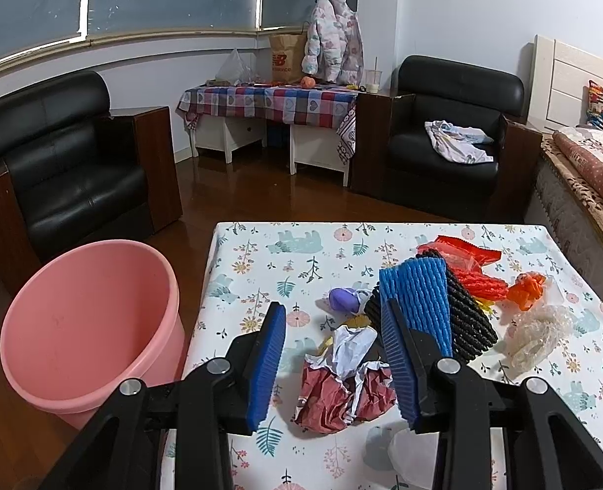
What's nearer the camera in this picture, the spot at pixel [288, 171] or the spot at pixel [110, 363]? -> The spot at pixel [110, 363], it seems.
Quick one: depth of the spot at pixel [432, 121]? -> About 1.52 m.
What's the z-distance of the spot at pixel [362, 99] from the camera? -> It's 1.31 m away.
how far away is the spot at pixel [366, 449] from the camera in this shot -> About 0.18 m from the camera.
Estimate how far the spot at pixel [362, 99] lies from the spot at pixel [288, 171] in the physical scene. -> It comes to 0.72 m.
